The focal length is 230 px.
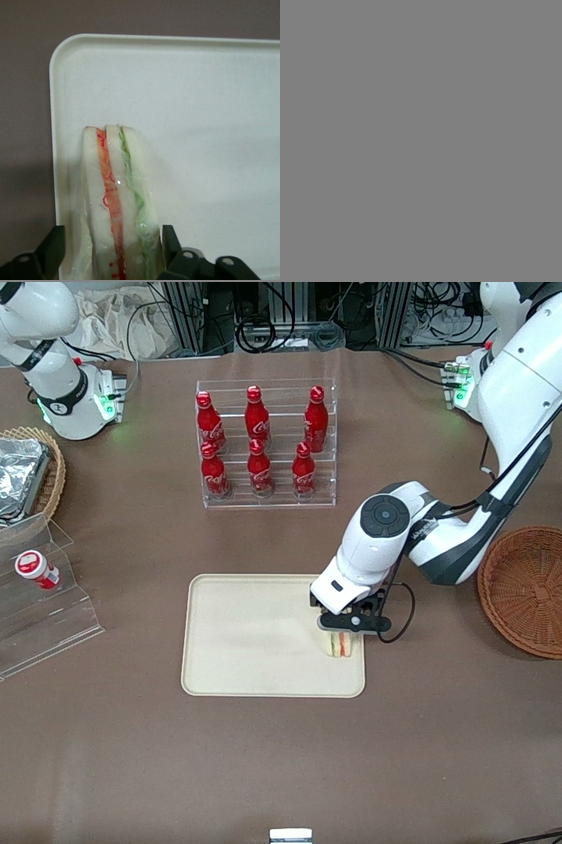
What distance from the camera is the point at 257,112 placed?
258 millimetres

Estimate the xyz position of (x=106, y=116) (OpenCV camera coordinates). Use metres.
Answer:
(-0.034, -0.024, 0.234)

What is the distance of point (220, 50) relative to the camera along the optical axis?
0.833ft

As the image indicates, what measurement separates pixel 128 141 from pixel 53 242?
4.08 inches

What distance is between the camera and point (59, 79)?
0.228m

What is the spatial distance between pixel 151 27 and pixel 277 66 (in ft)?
0.509

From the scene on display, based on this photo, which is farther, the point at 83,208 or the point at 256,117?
the point at 256,117

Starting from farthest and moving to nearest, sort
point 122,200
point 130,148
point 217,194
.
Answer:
point 217,194
point 130,148
point 122,200

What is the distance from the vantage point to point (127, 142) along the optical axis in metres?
0.202

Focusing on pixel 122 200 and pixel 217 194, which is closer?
pixel 122 200

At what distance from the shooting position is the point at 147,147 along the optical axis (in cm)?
23.8

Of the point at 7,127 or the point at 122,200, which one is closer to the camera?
the point at 122,200

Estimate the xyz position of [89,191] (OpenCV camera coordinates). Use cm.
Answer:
(-3.7, 3.8, 16.9)

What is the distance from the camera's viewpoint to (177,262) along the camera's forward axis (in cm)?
10.2

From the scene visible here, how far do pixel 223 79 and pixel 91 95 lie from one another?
14.7cm

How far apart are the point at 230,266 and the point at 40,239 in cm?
18.9

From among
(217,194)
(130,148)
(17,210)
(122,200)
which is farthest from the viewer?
(217,194)

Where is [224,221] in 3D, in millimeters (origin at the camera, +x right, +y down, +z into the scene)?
(93, 90, 246)

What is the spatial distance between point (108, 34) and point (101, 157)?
12.9 centimetres

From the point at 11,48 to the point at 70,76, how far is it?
0.062 meters

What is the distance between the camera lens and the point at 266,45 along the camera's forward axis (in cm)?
25.9

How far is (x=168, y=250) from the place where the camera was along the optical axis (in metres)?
0.119

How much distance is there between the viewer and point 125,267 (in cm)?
15.1
